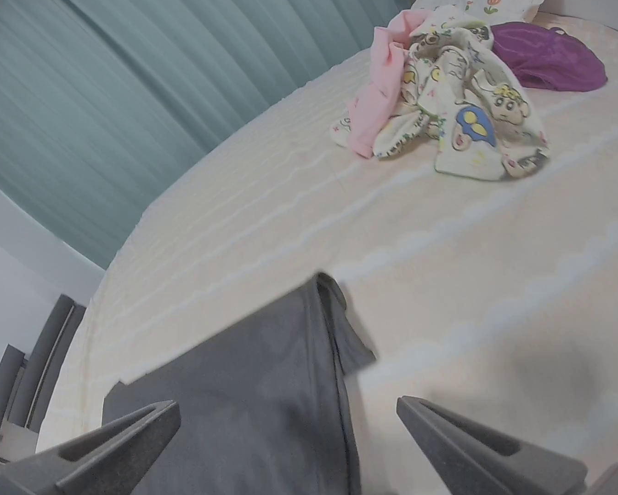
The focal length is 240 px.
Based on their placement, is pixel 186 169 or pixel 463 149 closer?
pixel 463 149

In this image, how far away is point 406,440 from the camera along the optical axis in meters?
0.097

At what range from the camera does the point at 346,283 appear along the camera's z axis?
18.6 cm

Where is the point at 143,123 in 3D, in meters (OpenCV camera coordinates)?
(-1.032, -0.846, 1.254)

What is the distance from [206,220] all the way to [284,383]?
40.2cm

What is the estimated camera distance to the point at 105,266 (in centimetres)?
188.1

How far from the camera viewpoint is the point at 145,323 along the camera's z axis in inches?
12.92

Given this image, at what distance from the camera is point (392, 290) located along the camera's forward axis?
0.535 feet

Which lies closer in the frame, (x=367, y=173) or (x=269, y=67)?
(x=367, y=173)

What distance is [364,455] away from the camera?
3.92 inches

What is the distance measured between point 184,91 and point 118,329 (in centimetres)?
140.6

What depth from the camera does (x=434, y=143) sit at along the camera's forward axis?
0.247 metres

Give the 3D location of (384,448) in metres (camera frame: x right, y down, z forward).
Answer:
(0.044, 0.105, 0.098)

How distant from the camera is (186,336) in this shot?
0.815 feet

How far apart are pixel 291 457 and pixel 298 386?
43 mm

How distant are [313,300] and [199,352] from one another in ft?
0.411

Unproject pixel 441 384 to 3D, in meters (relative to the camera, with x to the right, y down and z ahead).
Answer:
(0.075, 0.071, 0.109)

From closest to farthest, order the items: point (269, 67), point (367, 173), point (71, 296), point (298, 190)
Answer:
1. point (367, 173)
2. point (298, 190)
3. point (269, 67)
4. point (71, 296)

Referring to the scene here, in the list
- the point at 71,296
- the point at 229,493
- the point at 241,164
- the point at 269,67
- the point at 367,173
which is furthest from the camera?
the point at 71,296

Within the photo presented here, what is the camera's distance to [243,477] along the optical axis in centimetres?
10.3

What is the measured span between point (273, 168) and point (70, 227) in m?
2.345

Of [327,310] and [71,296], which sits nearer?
[327,310]

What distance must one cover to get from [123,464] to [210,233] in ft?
1.287
